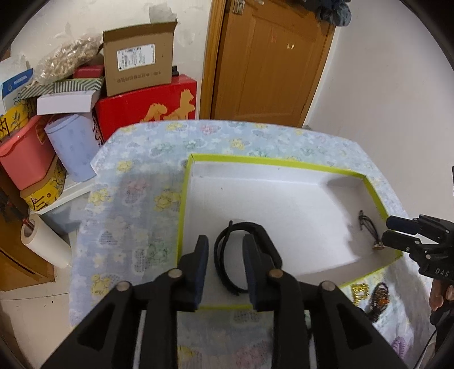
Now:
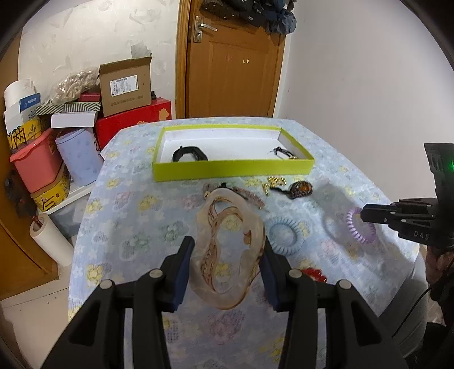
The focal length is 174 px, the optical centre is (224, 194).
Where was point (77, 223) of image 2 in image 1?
[75, 221]
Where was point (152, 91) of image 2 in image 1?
[174, 66]
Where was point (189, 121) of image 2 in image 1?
[230, 129]
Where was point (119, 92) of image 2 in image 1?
[129, 65]
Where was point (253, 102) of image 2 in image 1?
[291, 93]
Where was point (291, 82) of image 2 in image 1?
[334, 78]
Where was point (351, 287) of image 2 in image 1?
on the gripper
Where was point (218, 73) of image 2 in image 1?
[257, 54]
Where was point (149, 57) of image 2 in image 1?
[174, 22]
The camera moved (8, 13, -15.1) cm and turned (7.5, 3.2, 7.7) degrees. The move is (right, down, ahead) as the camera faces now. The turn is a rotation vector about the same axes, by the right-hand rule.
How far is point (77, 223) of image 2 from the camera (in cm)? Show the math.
In image 1: (75, 221)
Lens distortion: too large to triangulate
Depth ≈ 64.4 cm
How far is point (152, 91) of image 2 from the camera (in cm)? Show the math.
In image 1: (174, 66)
Lens distortion: too large to triangulate
Depth ≈ 79.6 cm
